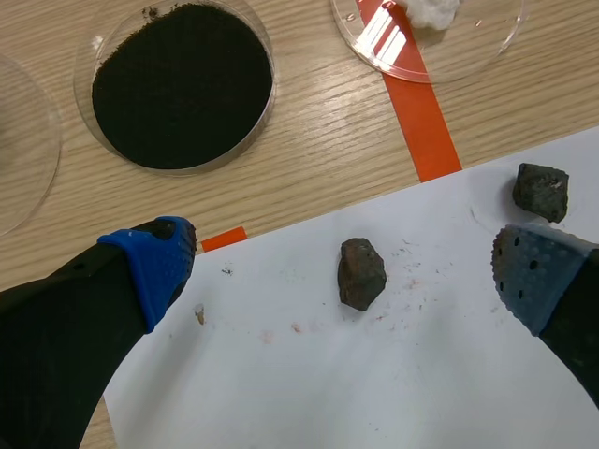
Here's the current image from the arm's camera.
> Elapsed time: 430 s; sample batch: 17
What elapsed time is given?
The elapsed time is 430 s.
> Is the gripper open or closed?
It is open.
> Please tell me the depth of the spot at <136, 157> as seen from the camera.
Roughly 6.3 inches
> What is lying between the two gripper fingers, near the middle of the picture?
It is a small, dark reddish-brown rock.
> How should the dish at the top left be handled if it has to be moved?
Keep it level to avoid spills.
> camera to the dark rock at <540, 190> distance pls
Roughly 5.7 inches
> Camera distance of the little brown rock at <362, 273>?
Roughly 5.5 inches
